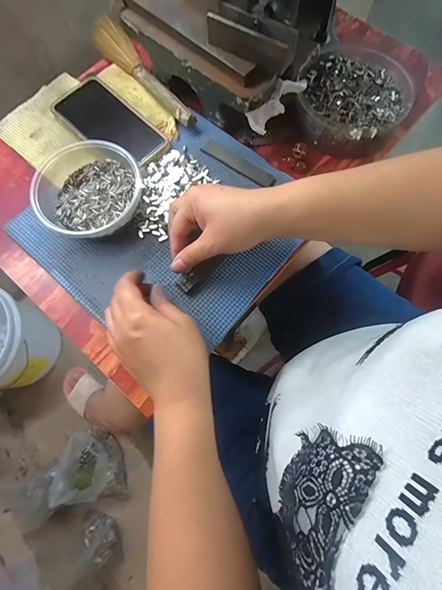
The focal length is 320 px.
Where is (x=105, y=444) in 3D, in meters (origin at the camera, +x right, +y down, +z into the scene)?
(-0.317, 0.409, 0.870)

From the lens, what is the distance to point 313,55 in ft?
1.206

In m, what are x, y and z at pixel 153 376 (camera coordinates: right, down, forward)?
(-0.058, 0.069, 0.269)

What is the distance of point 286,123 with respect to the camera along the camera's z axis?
40.5 centimetres

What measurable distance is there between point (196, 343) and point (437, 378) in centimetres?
17.7

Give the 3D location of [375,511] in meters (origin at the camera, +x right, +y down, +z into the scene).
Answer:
(0.081, 0.113, 0.165)

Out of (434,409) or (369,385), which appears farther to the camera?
(369,385)

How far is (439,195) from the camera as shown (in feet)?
0.849

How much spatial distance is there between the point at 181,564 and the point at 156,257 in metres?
0.275

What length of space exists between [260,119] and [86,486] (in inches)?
35.51

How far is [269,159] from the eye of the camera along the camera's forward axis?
1.327 ft

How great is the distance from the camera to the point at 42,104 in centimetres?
43.0

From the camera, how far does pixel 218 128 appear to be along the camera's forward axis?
41.0cm

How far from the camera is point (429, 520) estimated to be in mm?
155

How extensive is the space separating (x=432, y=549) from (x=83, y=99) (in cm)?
53.9

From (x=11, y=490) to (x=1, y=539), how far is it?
0.098m

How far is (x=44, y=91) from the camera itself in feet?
1.432

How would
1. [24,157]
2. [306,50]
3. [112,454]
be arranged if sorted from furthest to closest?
[112,454], [24,157], [306,50]

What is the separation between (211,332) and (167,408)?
93 millimetres

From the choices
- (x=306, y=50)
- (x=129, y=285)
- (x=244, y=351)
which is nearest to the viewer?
(x=129, y=285)

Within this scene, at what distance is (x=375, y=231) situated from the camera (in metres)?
0.287

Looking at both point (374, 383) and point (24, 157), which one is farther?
point (24, 157)

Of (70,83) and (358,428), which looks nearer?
(358,428)
